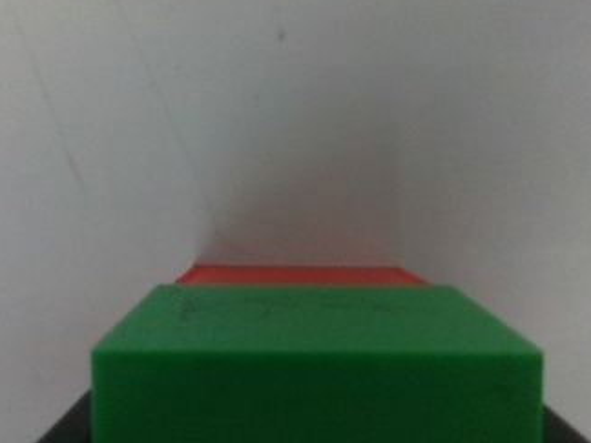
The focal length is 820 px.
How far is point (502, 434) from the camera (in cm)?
10.0
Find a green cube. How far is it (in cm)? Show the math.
Position in the image: (318, 412)
Edge pixels: (93, 430), (540, 430)
Size in the image = 540 - 93 = 447 px
Real size ≈ 5.4 cm
Depth = focal length * real size / size in the image = 820 * 5.4 / 447 = 9.9 cm
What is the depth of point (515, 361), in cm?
9.9
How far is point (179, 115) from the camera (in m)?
0.190
